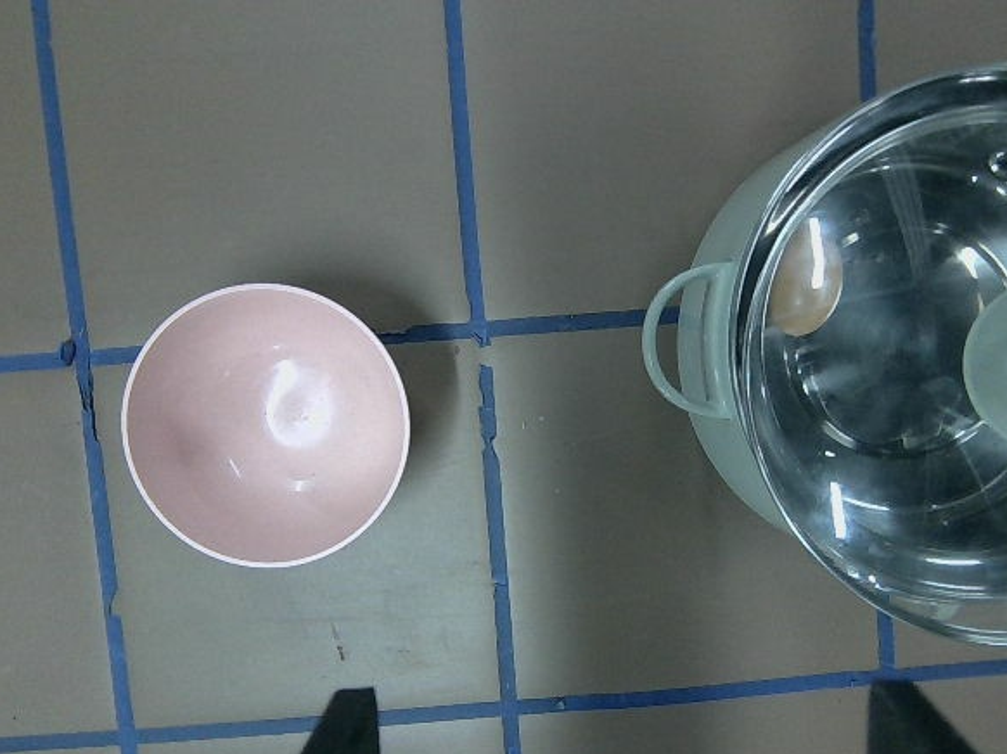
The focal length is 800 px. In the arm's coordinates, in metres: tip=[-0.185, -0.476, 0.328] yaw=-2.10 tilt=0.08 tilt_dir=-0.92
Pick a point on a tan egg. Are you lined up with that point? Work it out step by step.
Tan egg: at (805, 289)
Going straight down, the gripper lands at: (563, 491)
Error right in the image ≈ 0.129 m
Error up in the image ≈ 0.114 m
Image right, in the arm's axes = (cos(yaw), sin(yaw)) = (cos(-2.10), sin(-2.10)) = (-0.505, -0.863)
Image up, in the arm's axes = (-sin(yaw), cos(yaw)) = (0.863, -0.505)
Move = error right * image right + error up * image up = 0.129 * (-0.505, -0.863) + 0.114 * (0.863, -0.505) = (0.033, -0.169) m
New position = tip + move = (-0.185, -0.476) + (0.033, -0.169) = (-0.152, -0.645) m
Length of the move = sqrt(0.033^2 + (-0.169)^2) = 0.172 m
Lined up (within 0.02 m)? 0.172 >= 0.02, so no
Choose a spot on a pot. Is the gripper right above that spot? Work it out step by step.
Pot: at (890, 324)
Going straight down, the gripper lands at: (563, 491)
Error right in the image ≈ 0.184 m
Error up in the image ≈ 0.095 m
Image right, in the arm's axes = (cos(yaw), sin(yaw)) = (cos(-2.10), sin(-2.10)) = (-0.505, -0.863)
Image up, in the arm's axes = (-sin(yaw), cos(yaw)) = (0.863, -0.505)
Move = error right * image right + error up * image up = 0.184 * (-0.505, -0.863) + 0.095 * (0.863, -0.505) = (-0.011, -0.207) m
New position = tip + move = (-0.185, -0.476) + (-0.011, -0.207) = (-0.196, -0.683) m
Length of the move = sqrt((-0.011)^2 + (-0.207)^2) = 0.207 m
Lined up (within 0.02 m)? 0.207 >= 0.02, so no
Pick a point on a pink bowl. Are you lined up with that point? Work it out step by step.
Pink bowl: at (267, 431)
Going straight down, the gripper lands at: (563, 491)
Error right in the image ≈ -0.176 m
Error up in the image ≈ 0.042 m
Image right, in the arm's axes = (cos(yaw), sin(yaw)) = (cos(-2.10), sin(-2.10)) = (-0.505, -0.863)
Image up, in the arm's axes = (-sin(yaw), cos(yaw)) = (0.863, -0.505)
Move = error right * image right + error up * image up = -0.176 * (-0.505, -0.863) + 0.042 * (0.863, -0.505) = (0.125, 0.131) m
New position = tip + move = (-0.185, -0.476) + (0.125, 0.131) = (-0.060, -0.345) m
Length of the move = sqrt(0.125^2 + 0.131^2) = 0.181 m
Lined up (within 0.02 m)? 0.181 >= 0.02, so no
